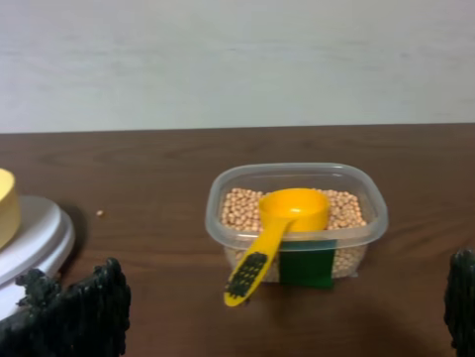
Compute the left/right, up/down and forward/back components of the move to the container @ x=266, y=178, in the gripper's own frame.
Left 15 millimetres / down 71 millimetres / forward 237 millimetres
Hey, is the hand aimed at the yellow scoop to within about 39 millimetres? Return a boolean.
False
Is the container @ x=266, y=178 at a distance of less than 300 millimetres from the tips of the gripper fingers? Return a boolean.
True
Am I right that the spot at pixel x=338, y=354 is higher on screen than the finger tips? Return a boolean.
False
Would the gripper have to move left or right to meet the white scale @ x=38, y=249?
Left
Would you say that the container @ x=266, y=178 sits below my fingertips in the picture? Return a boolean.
False
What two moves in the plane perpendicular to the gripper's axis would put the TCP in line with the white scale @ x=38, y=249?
Left 222 millimetres / down 110 millimetres
